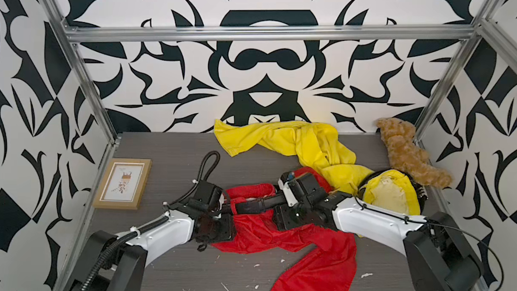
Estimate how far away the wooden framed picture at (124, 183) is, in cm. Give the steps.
True size ~ 15.9 cm
Edge pixels: (101, 177), (146, 189)
Apparent size = sqrt((146 - 101)**2 + (189 - 177)**2) = 47 px
Focal length ~ 320 px
Distance from the camera = focal length * true size / apparent size = 320 * 15.9 / 47 = 108.3 cm
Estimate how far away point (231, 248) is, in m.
0.92
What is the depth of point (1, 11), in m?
0.72
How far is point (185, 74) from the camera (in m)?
1.07
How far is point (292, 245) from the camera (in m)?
0.91
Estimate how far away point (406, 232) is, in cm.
51.9
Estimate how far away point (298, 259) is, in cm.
91.1
